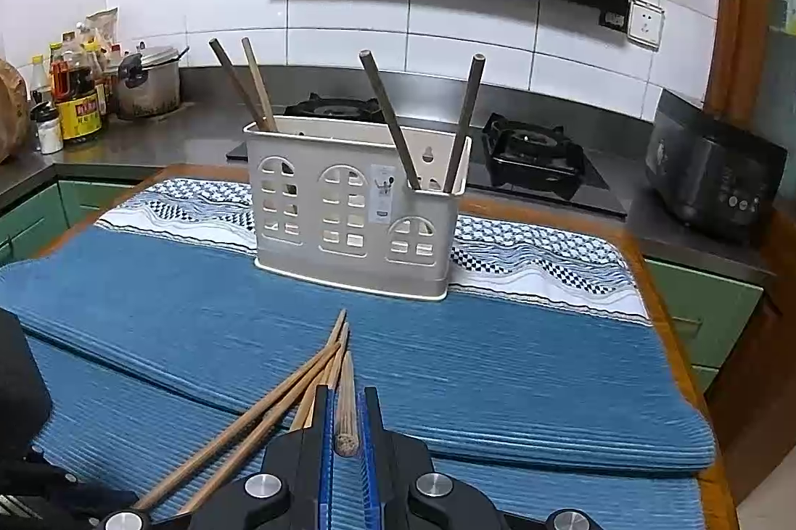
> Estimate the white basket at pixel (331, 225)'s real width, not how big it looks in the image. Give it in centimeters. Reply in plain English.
The white basket at pixel (331, 225) is approximately 18.5 centimeters in width.
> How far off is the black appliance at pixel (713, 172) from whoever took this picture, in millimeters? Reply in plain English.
Along the camera's viewing axis, the black appliance at pixel (713, 172) is 565 millimeters out.
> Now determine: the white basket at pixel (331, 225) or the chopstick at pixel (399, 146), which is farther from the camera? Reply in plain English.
Of the white basket at pixel (331, 225) and the chopstick at pixel (399, 146), the more remote from the camera is the white basket.
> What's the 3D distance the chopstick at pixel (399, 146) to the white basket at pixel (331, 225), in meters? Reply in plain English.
The white basket at pixel (331, 225) lies at a distance from the chopstick at pixel (399, 146) of about 0.105 meters.
